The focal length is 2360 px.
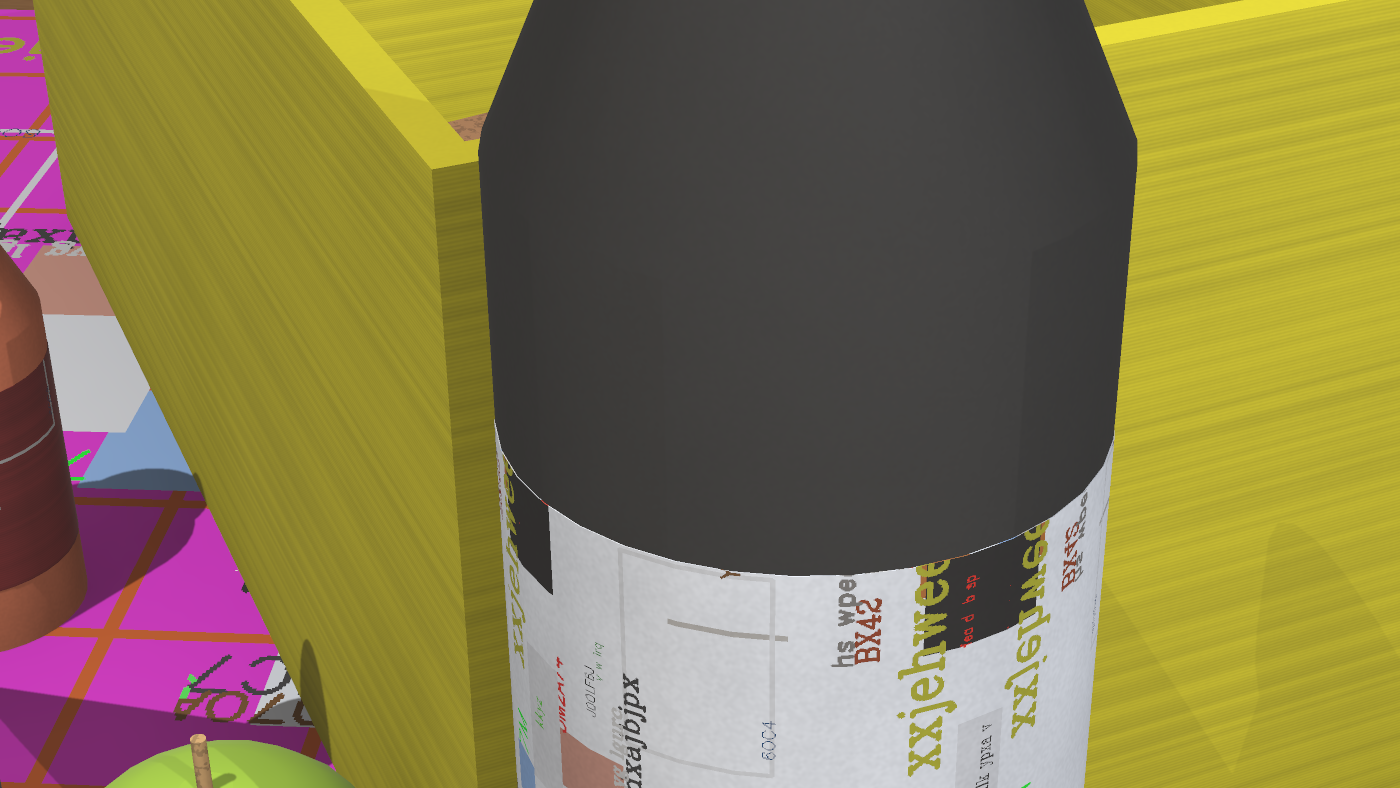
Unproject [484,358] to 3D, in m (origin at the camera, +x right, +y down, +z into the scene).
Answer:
(-0.029, -0.005, 0.321)

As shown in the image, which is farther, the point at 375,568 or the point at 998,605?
the point at 375,568

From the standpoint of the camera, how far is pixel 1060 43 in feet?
0.82

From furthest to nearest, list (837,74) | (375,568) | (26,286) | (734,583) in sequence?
(26,286)
(375,568)
(734,583)
(837,74)

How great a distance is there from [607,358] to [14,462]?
10.59 inches

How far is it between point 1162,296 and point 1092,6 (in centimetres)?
27.6

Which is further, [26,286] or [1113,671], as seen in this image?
[26,286]

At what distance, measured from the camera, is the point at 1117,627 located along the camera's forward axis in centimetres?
39.7

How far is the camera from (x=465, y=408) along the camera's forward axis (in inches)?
12.75

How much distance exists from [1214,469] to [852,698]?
141 mm

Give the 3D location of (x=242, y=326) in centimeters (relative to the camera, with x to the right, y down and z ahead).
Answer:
(-8.9, -1.3, 45.9)

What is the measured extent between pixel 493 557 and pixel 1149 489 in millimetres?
114

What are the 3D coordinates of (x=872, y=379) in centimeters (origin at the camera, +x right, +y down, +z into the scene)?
(1.8, -0.2, 24.7)

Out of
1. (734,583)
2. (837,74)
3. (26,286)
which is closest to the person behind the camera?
(837,74)

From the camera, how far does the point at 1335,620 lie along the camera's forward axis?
0.42m

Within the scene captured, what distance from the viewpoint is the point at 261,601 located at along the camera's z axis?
50.9cm

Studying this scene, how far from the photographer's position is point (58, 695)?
0.49 meters

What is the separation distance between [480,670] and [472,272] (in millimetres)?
65

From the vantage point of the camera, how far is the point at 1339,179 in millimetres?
371

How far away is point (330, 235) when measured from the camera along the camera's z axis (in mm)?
369

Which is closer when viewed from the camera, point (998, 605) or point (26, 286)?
point (998, 605)

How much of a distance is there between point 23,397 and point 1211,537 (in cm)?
24.3

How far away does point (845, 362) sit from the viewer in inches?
9.66
